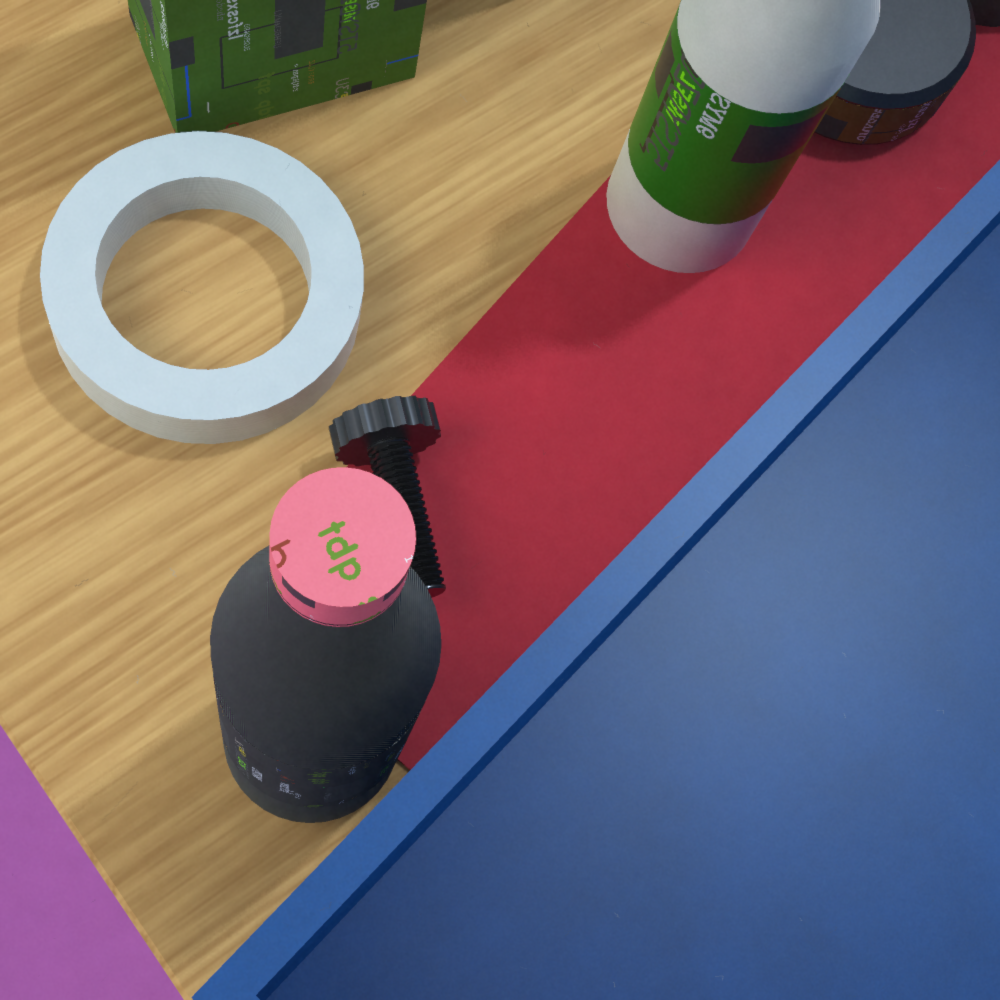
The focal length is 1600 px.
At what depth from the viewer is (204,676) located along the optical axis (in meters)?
0.55

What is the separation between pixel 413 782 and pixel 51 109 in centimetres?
35.1

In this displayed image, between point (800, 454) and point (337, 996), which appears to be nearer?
point (337, 996)

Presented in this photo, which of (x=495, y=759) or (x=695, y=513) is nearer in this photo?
(x=695, y=513)

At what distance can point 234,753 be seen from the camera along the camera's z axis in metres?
0.48

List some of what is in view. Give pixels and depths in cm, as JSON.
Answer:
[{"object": "bolt", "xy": [390, 458], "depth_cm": 55.6}]

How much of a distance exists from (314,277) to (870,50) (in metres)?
0.24

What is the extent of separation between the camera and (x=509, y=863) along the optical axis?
1.771 ft

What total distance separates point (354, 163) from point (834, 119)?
0.19 metres

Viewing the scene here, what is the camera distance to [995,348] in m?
0.63

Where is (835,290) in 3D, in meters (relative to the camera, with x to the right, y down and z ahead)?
(0.132, -0.082, 0.630)

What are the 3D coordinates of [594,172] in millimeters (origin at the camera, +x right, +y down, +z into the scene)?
(37, -129, 634)

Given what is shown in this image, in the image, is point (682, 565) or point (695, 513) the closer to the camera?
point (695, 513)

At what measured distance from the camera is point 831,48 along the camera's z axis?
489mm

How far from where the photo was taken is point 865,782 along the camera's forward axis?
566 mm

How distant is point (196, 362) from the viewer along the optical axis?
1.923 feet

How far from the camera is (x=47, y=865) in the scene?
3.828 feet

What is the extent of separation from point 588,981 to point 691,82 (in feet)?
0.97
